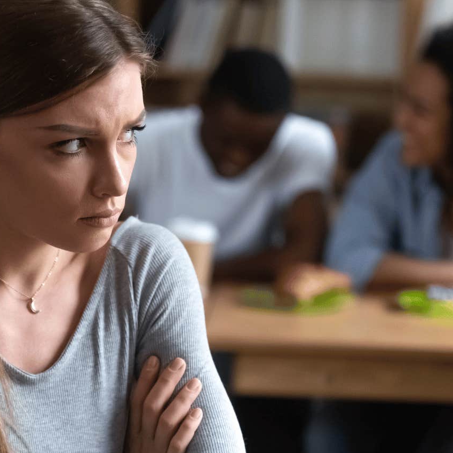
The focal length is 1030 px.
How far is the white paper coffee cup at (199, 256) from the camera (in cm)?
210.7
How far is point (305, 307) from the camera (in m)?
2.06
